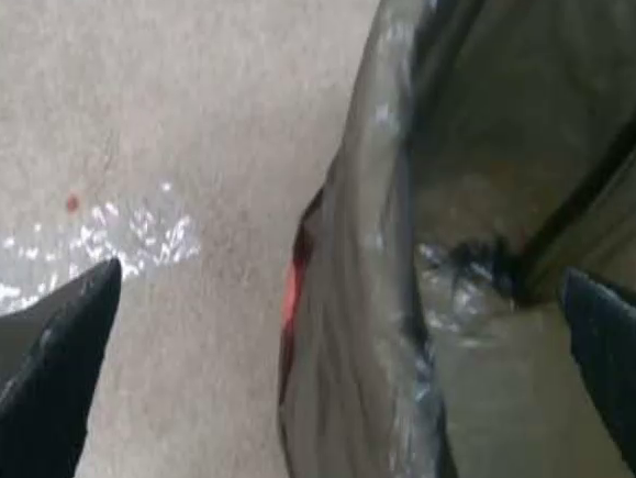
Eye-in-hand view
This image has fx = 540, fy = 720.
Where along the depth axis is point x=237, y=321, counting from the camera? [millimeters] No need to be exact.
about 332 mm
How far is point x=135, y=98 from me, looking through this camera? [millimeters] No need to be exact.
about 363 mm
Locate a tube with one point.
No tube in view, so I can't say.
